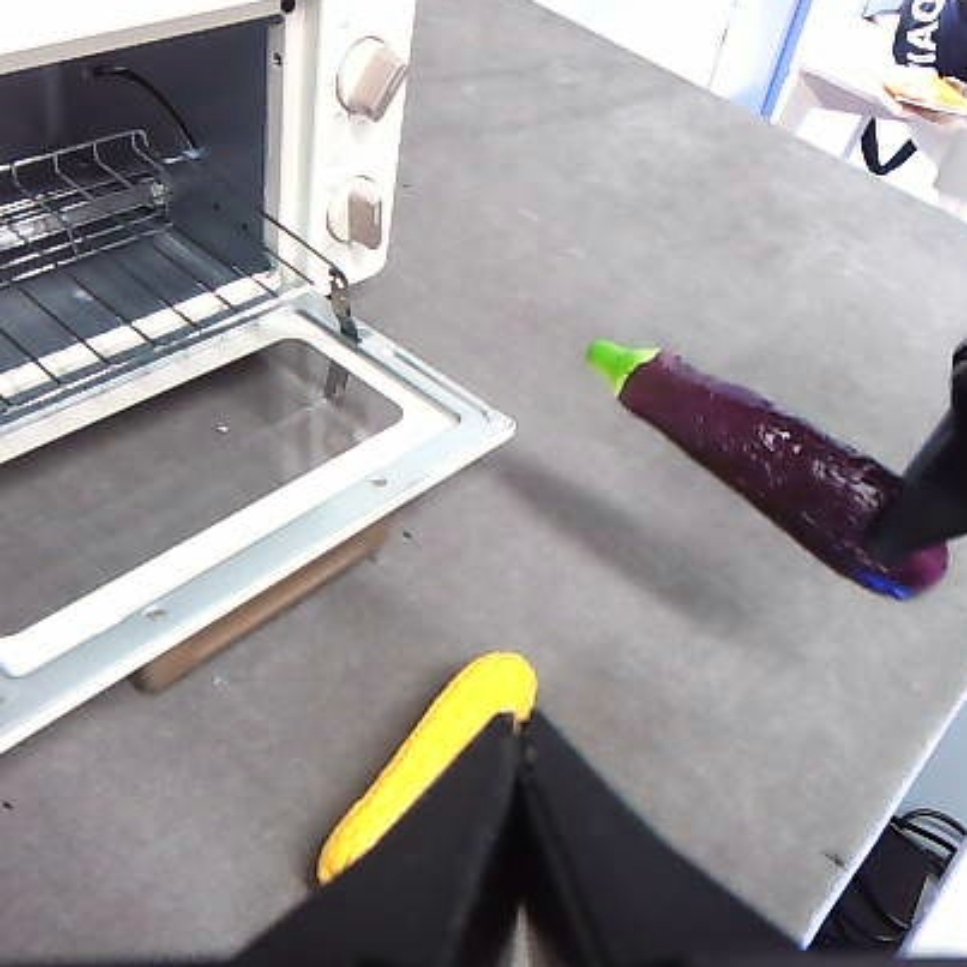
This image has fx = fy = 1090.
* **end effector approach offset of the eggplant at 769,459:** 31.3 cm
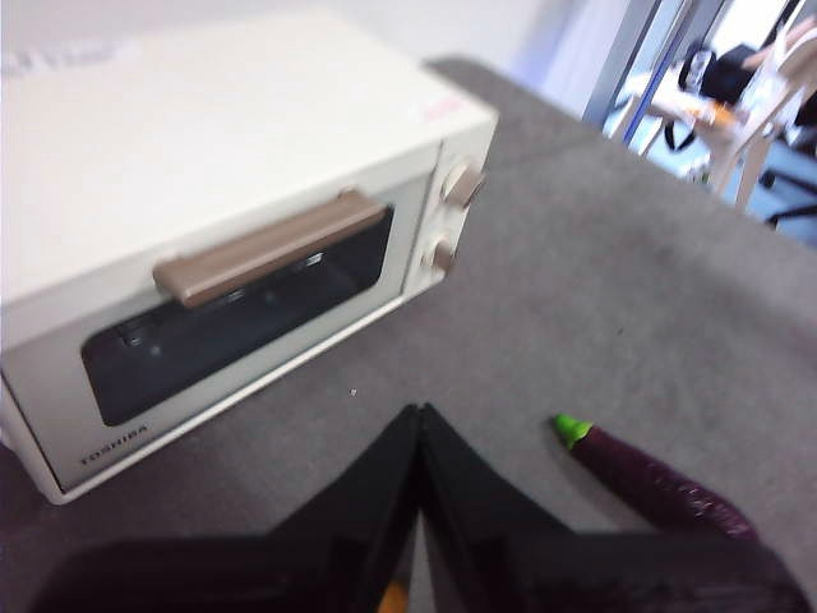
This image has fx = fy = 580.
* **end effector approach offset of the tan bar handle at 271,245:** 19.5 cm
